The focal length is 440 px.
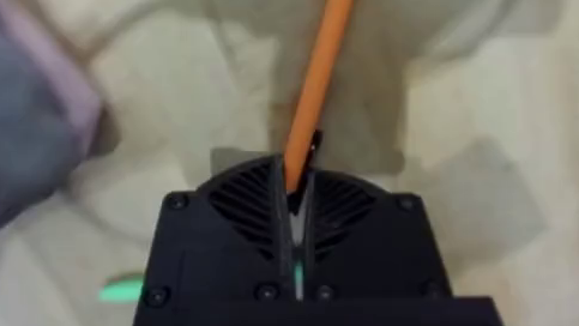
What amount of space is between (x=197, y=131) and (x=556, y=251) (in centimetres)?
19.4

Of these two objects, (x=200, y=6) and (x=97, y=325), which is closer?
(x=200, y=6)

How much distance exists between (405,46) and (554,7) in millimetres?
65

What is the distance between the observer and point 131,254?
22.6 cm

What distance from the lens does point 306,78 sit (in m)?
0.196

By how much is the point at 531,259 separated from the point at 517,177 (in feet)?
0.164

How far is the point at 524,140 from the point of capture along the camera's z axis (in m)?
0.206

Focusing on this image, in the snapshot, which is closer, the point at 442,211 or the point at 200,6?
the point at 200,6

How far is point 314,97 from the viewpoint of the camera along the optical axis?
0.629 feet

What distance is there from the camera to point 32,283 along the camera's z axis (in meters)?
0.231

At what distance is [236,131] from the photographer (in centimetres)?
20.1

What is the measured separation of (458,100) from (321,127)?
6.3 cm

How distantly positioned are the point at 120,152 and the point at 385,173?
0.125m

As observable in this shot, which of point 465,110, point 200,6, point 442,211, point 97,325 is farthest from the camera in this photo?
point 97,325

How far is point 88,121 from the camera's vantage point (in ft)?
0.598

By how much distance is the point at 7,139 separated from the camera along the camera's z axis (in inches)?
5.56

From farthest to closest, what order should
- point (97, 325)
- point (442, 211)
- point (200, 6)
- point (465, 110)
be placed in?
1. point (97, 325)
2. point (442, 211)
3. point (465, 110)
4. point (200, 6)

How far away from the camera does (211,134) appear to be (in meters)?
0.201

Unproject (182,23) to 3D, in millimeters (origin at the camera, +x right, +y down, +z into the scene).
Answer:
(-45, -59, 182)

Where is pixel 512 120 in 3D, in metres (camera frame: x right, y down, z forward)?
(0.103, -0.020, 0.202)

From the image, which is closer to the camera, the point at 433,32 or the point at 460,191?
the point at 433,32

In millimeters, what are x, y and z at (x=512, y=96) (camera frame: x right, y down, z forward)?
(101, -30, 198)
